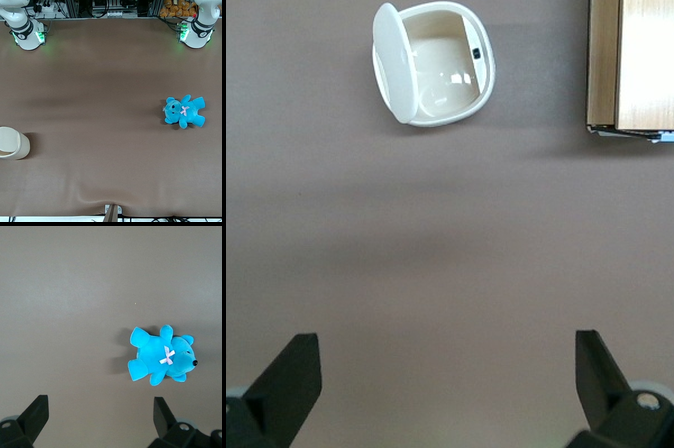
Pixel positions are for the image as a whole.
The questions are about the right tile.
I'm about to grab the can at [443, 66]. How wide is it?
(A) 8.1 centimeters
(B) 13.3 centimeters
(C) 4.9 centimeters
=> B
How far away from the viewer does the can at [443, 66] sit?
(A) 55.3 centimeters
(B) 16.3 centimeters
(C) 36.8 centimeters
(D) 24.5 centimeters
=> A
